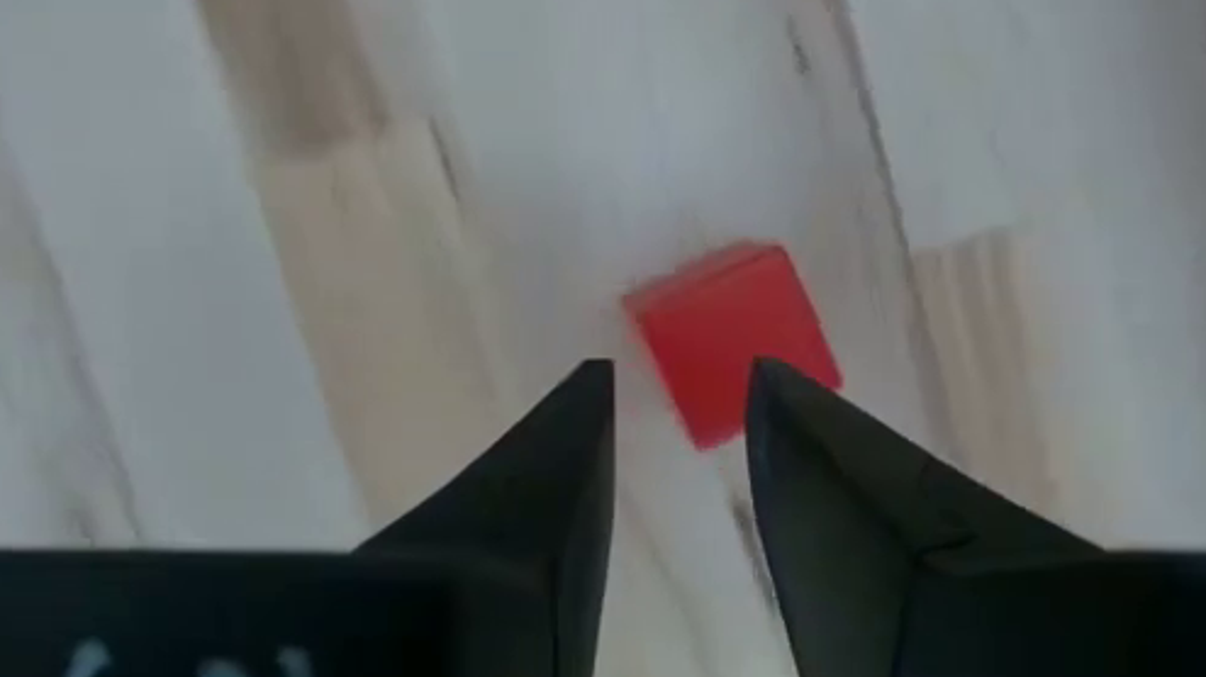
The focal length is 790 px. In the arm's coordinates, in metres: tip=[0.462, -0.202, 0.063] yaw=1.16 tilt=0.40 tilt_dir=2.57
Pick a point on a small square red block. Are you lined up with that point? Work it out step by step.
Small square red block: pixel (732, 339)
Going straight down, the gripper lands at: (629, 354)
Offset right in the image ≈ 0.016 m
Offset up in the image ≈ 0.005 m
Image right, in the arm's axes = (cos(yaw), sin(yaw)) = (cos(1.16), sin(1.16)) = (0.399, 0.917)
Image up, in the arm's axes = (-sin(yaw), cos(yaw)) = (-0.917, 0.399)
Move = offset right * image right + offset up * image up = 0.016 * (0.399, 0.917) + 0.005 * (-0.917, 0.399) = (0.002, 0.017) m
Target = tip + move = (0.462, -0.202) + (0.002, 0.017) = (0.464, -0.185) m
Length of the move = sqrt(0.002^2 + 0.017^2) = 0.017 m
Lined up (within 0.02 m)? 0.017 < 0.02, so yes
